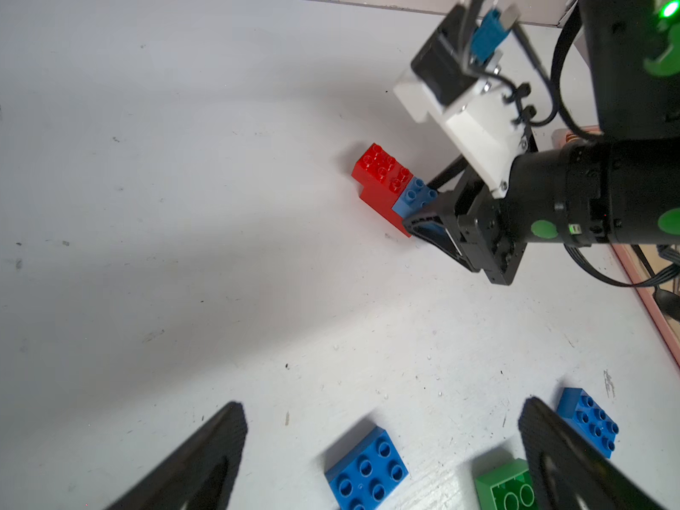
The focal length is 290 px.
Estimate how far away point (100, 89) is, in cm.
24.1
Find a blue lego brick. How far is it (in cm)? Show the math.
Position in the image: (417, 195)
Endpoints: (401, 216), (426, 185)
Span in the image = √((426 − 401)² + (216 − 185)²) = 40 px
Actual span ≈ 3.6 cm
Distance = focal length × actual span ÷ span in the image = 290 × 3.6 ÷ 40 = 26.1 cm
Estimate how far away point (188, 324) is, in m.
0.205
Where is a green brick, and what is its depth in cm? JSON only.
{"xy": [505, 485], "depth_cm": 23.0}
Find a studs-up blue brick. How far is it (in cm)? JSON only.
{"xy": [578, 409], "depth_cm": 26.6}
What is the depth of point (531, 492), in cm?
22.4
